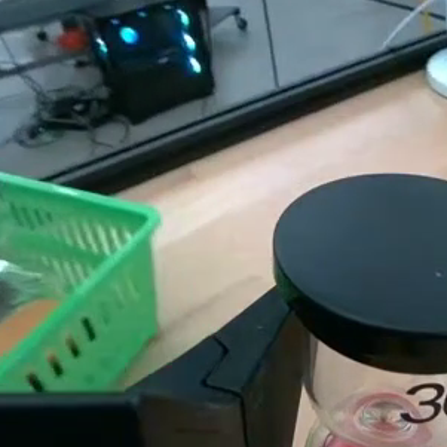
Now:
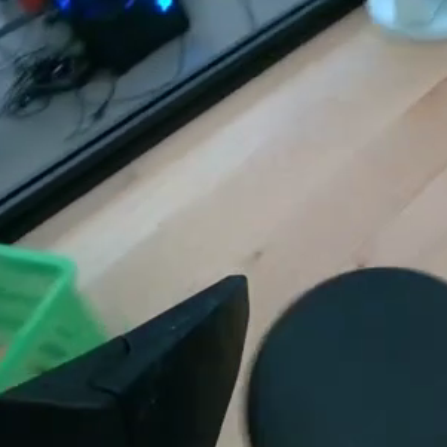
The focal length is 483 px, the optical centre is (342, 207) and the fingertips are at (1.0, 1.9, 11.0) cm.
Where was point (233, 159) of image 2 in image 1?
[289, 175]
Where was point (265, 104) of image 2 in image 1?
[316, 137]
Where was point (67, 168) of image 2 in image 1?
[107, 164]
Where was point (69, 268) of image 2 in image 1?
[153, 219]
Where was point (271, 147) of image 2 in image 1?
[326, 171]
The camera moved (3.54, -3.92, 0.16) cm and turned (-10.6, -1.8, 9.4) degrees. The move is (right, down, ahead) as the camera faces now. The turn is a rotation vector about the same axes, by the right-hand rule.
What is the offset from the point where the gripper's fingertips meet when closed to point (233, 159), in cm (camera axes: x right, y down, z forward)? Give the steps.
In image 1: (289, 175)
Lens distortion: small
Without the rotation = (289, 175) rotated by (10.6, 1.8, -9.4) degrees = (291, 92)
Shift in y = 92 − 159 = -67 px
Pixels from centre = 92 − 207 = -115 px
Depth = (focal length × move down − pixels from centre × move ahead) ÷ shift = (483 × (-3.92) − (-115) × 0.16) ÷ (-67) = (-1893.36 − (-18.4)) ÷ (-67) = -1874.96 ÷ (-67) = 28.0 cm
Right of the camera = (x − centre x) × depth ÷ focal length = (233 − 342) × 28.0 ÷ 483 = -6.3 cm
Down from the camera = (y − centre y) × depth ÷ focal length = (159 − 207) × 28.0 ÷ 483 = -2.8 cm
From the fingertips = (right, down, depth) − fingertips = (-6.3, -2.8, 28.0) − (1.0, 1.9, 11.0) = (-7.3, -4.7, 17.0) cm
If I closed now, would that point be between the fingertips? no
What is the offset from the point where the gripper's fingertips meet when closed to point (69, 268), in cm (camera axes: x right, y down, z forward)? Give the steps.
In image 1: (153, 219)
Lens distortion: small
Without the rotation = (153, 219) rotated by (10.6, 1.8, -9.4) degrees = (166, 159)
Shift in y = 159 − 268 = -109 px
Pixels from centre = 159 − 207 = -48 px
Depth = (focal length × move down − pixels from centre × move ahead) ÷ shift = (483 × (-3.92) − (-48) × 0.16) ÷ (-109) = (-1893.36 − (-7.68)) ÷ (-109) = -1885.68 ÷ (-109) = 17.3 cm
Right of the camera = (x − centre x) × depth ÷ focal length = (69 − 342) × 17.3 ÷ 483 = -9.8 cm
Down from the camera = (y − centre y) × depth ÷ focal length = (268 − 207) × 17.3 ÷ 483 = 2.2 cm
From the fingertips = (right, down, depth) − fingertips = (-9.8, 2.2, 17.3) − (1.0, 1.9, 11.0) = (-10.8, 0.3, 6.3) cm
If I closed now, would that point be between the fingertips? no
